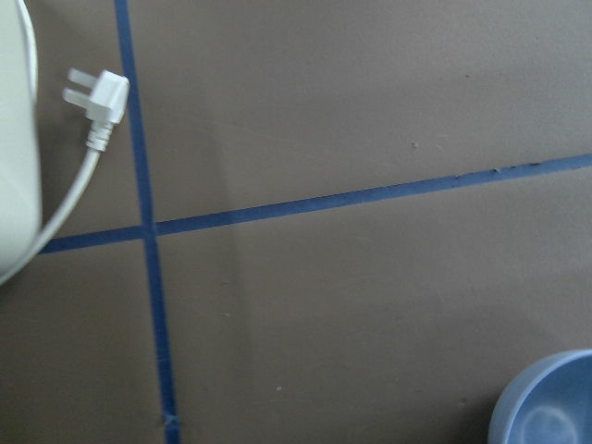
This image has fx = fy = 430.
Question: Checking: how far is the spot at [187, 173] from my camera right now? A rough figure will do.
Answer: 32 cm

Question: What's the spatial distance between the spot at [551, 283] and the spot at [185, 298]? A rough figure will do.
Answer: 27 cm

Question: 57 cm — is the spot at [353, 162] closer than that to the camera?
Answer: Yes

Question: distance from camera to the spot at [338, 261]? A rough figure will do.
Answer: 32 cm

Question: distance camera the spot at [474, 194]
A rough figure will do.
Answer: 33 cm

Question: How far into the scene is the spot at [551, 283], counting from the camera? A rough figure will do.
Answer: 32 cm

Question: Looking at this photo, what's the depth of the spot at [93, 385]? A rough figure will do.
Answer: 30 cm

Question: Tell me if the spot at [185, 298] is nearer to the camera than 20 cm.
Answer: No

